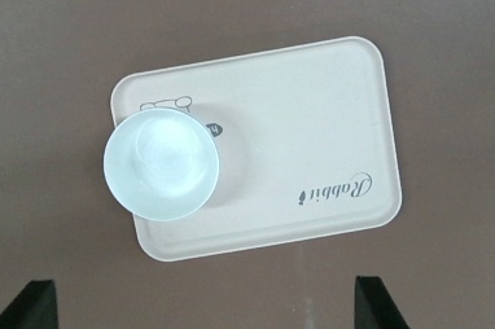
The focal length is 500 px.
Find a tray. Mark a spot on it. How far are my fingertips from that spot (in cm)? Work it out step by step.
Where the fingertips would meet: at (208, 287), depth ≈ 16.4 cm
Tray: at (297, 117), depth ≈ 56.7 cm
Ahead = object depth - fingertip depth = 56.7 - 16.4 = 40.3 cm
Right of the fingertips ≈ 7.5 cm
Down from the fingertips ≈ -4.0 cm
Total distance = √(ahead² + right² + down²) = √(40.3² + 7.5² + (-4.0)²) = 41.2 cm
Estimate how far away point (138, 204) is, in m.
0.54
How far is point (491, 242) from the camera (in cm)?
58.3
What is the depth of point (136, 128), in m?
0.54
